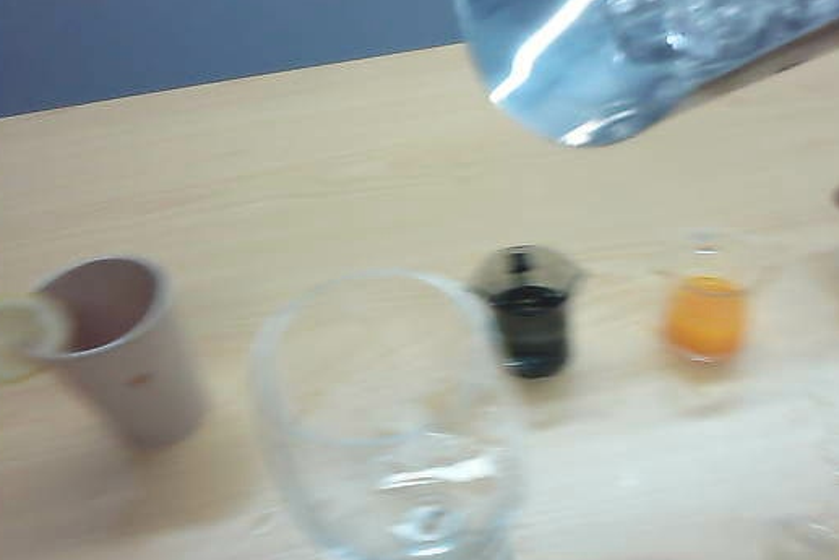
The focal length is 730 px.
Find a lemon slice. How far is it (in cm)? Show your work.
Location: (21, 327)
Edge pixels: (26, 296), (26, 377)
Size in pixels = 377 − 296 = 81 px
True size ≈ 4.0 cm
Depth = focal length × true size ÷ size in pixels = 730 × 4.0 ÷ 81 = 36.0 cm
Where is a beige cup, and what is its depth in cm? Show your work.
Location: (127, 359)
Edge pixels: (86, 262), (143, 445)
Size in pixels = √((143 − 86)² + (445 − 262)²) = 192 px
True size ≈ 10.5 cm
Depth = focal length × true size ÷ size in pixels = 730 × 10.5 ÷ 192 = 39.9 cm
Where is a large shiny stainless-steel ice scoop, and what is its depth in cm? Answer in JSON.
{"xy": [596, 38], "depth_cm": 19.3}
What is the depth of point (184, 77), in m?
0.702
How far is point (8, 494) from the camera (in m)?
0.410
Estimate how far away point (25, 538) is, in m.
0.391
